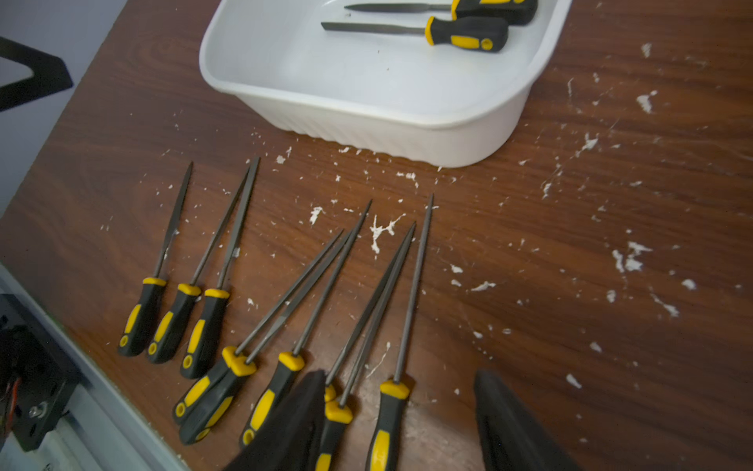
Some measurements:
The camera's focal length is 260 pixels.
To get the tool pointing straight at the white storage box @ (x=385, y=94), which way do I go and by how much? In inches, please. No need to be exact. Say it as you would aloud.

zero inches to the left and three inches up

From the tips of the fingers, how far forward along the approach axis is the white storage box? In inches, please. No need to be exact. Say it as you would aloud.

seven inches

